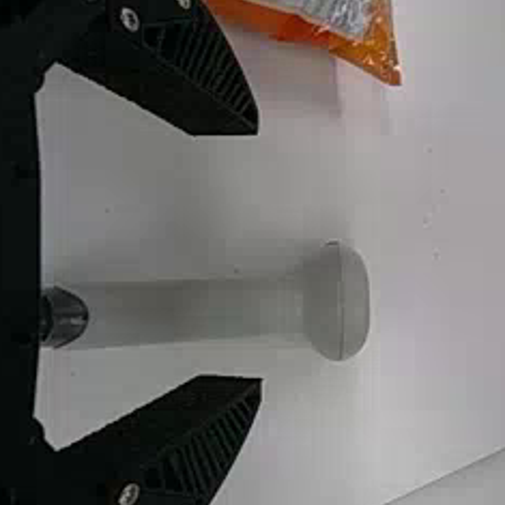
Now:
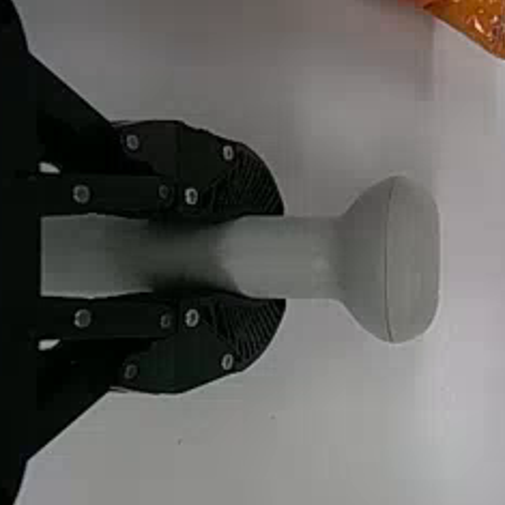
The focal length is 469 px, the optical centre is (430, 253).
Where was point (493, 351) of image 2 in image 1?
[414, 319]
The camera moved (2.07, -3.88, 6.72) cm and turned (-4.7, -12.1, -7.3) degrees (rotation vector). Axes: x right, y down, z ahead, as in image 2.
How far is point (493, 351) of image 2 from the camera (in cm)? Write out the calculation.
Same point in image 1: (414, 319)
Lens distortion: small
Without the rotation = (414, 319) rotated by (4.7, 12.1, 7.3) degrees = (508, 284)
Disparity in y = 284 - 351 = -67 px
Pixels from centre = 284 - 253 = 31 px
Depth = (focal length · move down - pixels from centre · move ahead) / disparity = (469 · (-3.88) - 31 · 6.72) / (-67) = (-1819.72 - 208.32) / (-67) = -2028.04 / (-67) = 30.3 cm
